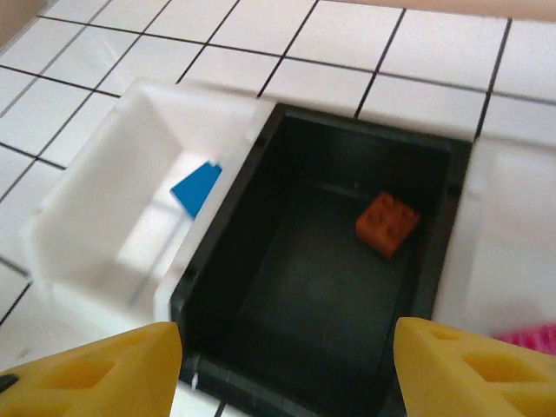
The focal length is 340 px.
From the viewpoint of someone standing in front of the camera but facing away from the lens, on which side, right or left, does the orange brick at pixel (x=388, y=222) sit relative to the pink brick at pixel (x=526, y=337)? Left
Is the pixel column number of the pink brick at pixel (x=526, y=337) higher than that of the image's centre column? Yes
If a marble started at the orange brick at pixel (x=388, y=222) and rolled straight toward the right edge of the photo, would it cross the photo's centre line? No
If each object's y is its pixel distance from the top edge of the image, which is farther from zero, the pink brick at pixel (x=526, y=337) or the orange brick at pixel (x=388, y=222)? The pink brick
